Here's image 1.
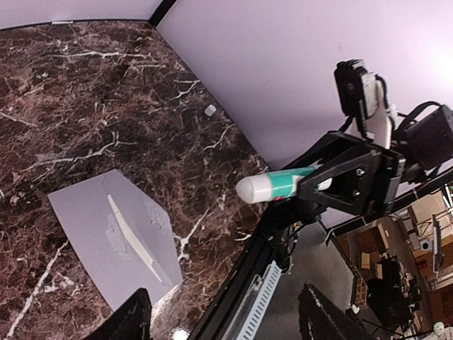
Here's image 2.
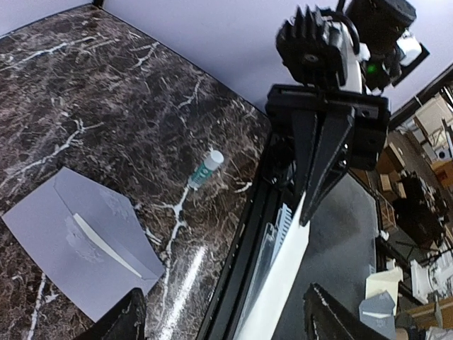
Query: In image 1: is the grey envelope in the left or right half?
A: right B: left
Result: B: left
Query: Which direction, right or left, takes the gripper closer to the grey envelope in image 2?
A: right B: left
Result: B: left
